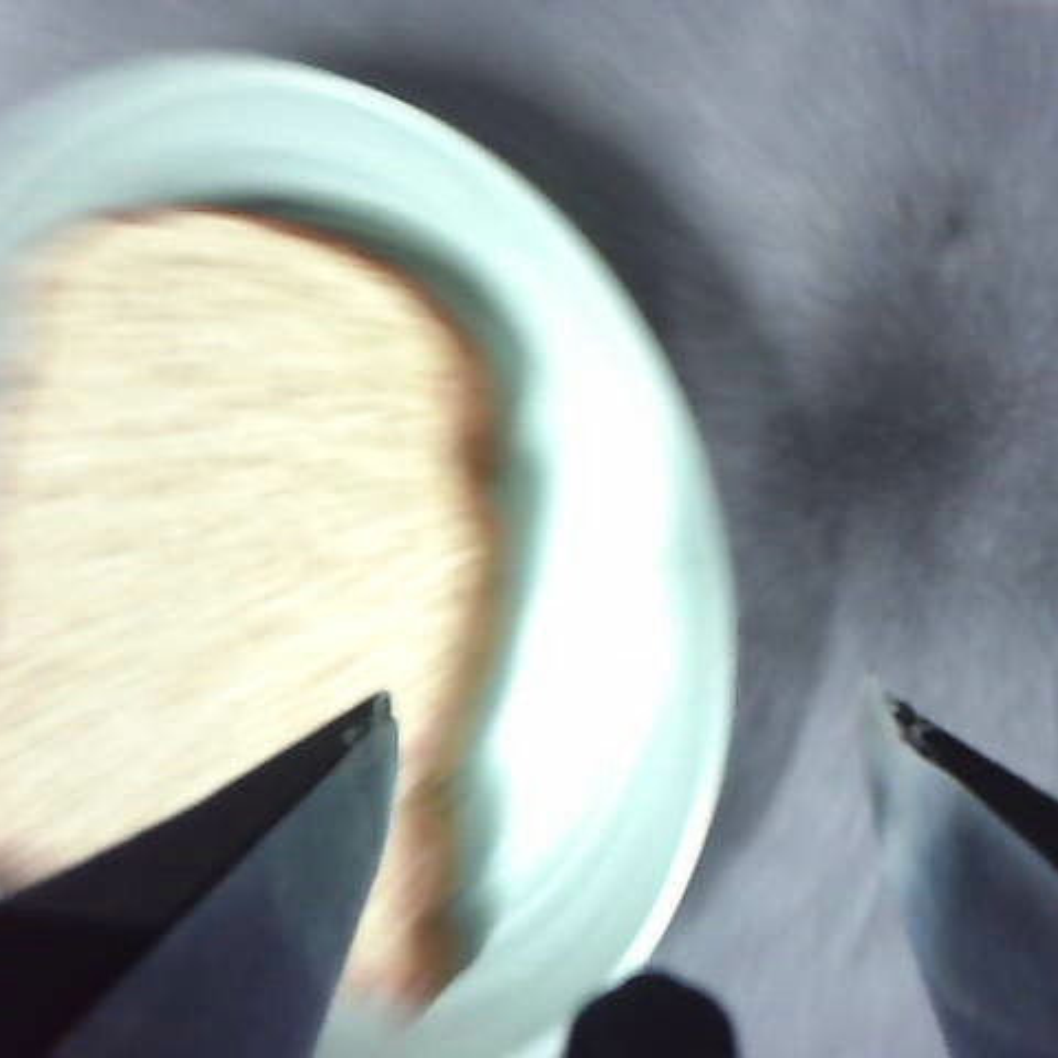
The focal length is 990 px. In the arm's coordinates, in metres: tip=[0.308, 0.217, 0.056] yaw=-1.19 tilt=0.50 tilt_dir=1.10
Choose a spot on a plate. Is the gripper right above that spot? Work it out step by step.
Plate: pixel (600, 754)
Spot straight below the gripper: (715, 674)
Offset right in the image ≈ -0.023 m
Offset up in the image ≈ -0.018 m
Image right, in the arm's axes = (cos(yaw), sin(yaw)) = (cos(-1.19), sin(-1.19)) = (0.372, -0.928)
Image up, in the arm's axes = (-sin(yaw), cos(yaw)) = (0.928, 0.372)
Move = offset right × image right + offset up × image up = -0.023 × (0.372, -0.928) + (-0.018) × (0.928, 0.372) = (-0.025, 0.015) m
Target = tip + move = (0.308, 0.217) + (-0.025, 0.015) = (0.283, 0.232) m
Length of the move = √((-0.025)² + 0.015²) = 0.029 m
Lined up (within 0.02 m)? 0.029 ≥ 0.02, so no
